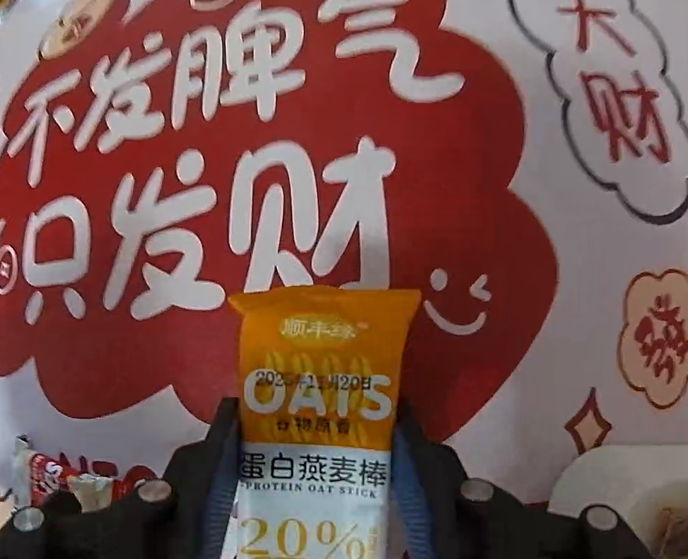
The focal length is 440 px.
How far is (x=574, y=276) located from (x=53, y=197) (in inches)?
10.38

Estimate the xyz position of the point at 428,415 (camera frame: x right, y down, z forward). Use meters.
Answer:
(0.032, 0.050, 0.152)

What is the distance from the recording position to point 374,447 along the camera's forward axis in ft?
0.33

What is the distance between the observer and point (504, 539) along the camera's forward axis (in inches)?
2.45

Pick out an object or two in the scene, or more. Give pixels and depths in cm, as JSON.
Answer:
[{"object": "oat bar", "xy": [316, 467], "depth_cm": 10.0}]

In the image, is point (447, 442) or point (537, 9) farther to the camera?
point (537, 9)

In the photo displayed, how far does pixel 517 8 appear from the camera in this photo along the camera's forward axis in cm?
17.5

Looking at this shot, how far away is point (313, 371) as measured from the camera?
10.5 cm

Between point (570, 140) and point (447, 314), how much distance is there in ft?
0.31

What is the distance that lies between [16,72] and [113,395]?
0.27 metres

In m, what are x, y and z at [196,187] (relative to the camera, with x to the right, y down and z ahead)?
(-0.067, -0.042, 0.186)

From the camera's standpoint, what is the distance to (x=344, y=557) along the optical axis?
0.10m

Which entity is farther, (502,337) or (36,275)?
(36,275)

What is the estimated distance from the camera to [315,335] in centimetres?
10.6

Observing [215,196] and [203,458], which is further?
[215,196]

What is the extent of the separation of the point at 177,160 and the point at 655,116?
0.23m

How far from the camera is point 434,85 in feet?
0.57

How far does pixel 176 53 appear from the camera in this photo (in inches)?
8.06
